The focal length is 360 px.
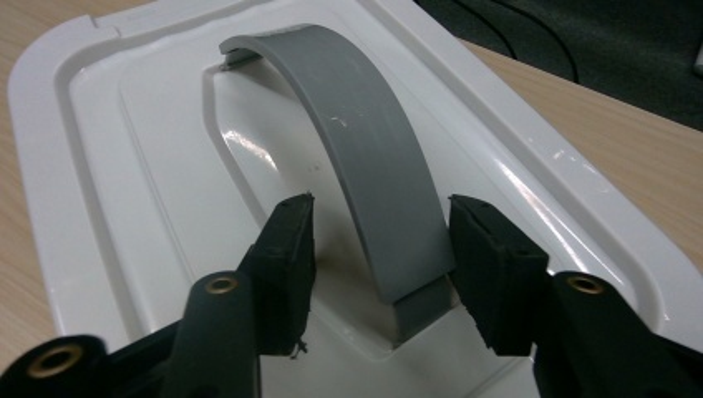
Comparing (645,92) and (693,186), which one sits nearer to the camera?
(693,186)

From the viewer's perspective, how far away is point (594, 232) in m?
0.243

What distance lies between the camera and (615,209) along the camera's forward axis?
24.5 cm

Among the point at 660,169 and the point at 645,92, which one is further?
the point at 645,92

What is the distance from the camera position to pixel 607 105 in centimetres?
32.3

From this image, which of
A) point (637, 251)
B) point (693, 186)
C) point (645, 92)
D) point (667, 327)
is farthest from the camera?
point (645, 92)

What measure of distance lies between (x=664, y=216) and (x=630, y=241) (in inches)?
2.44

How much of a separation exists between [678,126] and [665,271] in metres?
0.159

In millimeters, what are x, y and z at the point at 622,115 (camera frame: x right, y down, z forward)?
(241, -74, 318)

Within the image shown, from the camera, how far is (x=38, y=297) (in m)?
0.231

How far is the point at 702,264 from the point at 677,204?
0.158 feet

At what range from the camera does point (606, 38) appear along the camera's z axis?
131.9 centimetres

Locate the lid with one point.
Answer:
[125,166]

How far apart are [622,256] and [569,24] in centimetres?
146.1

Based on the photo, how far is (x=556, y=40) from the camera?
129.8cm

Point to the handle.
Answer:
[365,141]

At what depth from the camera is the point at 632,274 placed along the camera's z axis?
0.803 ft

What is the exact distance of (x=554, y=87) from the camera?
0.332m

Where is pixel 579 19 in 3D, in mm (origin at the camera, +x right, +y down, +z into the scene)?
(875, -687, 1368)
